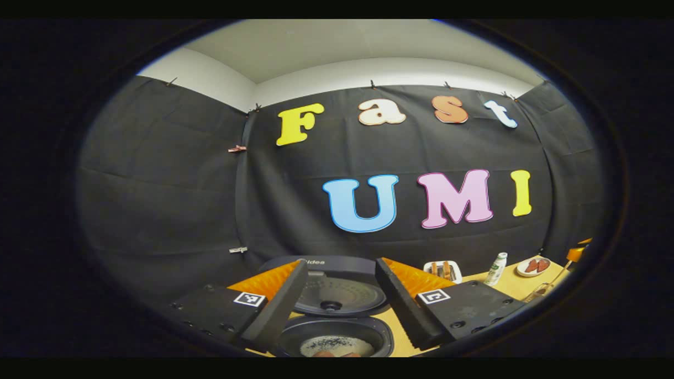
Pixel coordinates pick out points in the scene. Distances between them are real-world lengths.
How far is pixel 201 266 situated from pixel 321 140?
0.992 metres

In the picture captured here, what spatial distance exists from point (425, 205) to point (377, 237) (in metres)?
0.274

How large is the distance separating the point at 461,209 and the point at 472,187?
0.417ft

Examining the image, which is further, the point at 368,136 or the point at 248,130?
the point at 248,130

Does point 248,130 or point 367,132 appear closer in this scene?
point 367,132

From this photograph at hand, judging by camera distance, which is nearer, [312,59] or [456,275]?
[456,275]

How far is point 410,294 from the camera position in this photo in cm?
7.8

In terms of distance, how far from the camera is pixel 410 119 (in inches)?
29.63

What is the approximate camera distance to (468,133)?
2.169 ft

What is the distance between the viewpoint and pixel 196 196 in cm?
69.9

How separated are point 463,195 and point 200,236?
129.8cm

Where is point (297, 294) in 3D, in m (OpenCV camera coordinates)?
(-0.030, 0.089, 0.108)

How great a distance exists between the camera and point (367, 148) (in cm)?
80.4

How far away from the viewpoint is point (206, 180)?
2.514ft

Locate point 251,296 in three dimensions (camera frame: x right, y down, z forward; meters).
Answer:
(-0.046, 0.065, 0.070)

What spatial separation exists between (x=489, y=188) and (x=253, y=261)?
4.436 ft

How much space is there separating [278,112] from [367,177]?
0.707 meters

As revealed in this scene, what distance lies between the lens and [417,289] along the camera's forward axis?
0.083 metres

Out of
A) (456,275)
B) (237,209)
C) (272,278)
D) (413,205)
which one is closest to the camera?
(272,278)

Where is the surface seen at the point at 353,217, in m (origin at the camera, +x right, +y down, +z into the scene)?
(0.077, 0.149, 0.796)

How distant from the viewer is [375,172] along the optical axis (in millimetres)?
784

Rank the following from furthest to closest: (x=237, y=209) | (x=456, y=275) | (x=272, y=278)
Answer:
(x=237, y=209) → (x=456, y=275) → (x=272, y=278)

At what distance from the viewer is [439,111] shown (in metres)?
0.696
